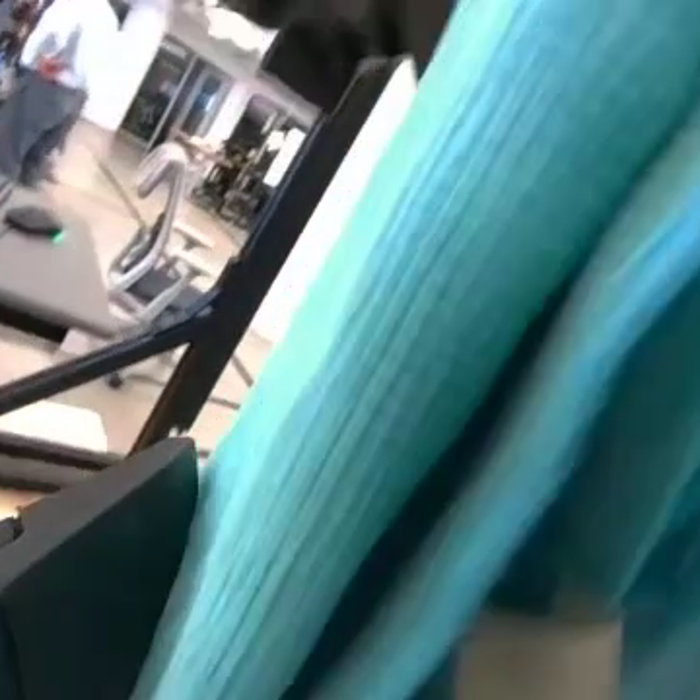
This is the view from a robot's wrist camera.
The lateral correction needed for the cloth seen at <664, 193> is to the right.
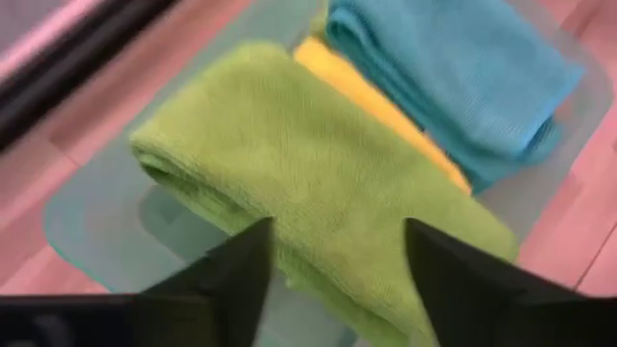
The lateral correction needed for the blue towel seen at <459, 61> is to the right.
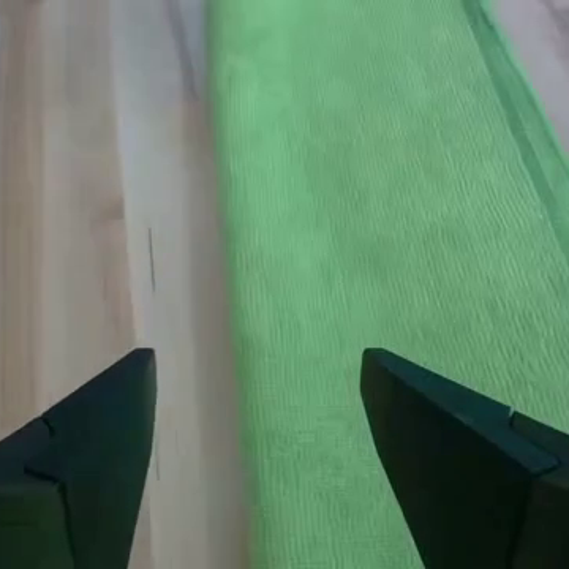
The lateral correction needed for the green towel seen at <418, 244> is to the right.
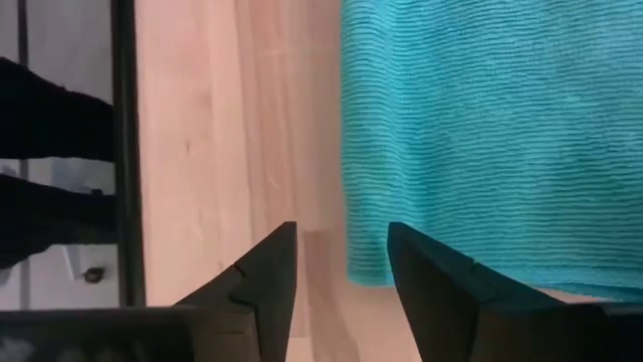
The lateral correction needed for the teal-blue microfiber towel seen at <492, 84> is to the right.
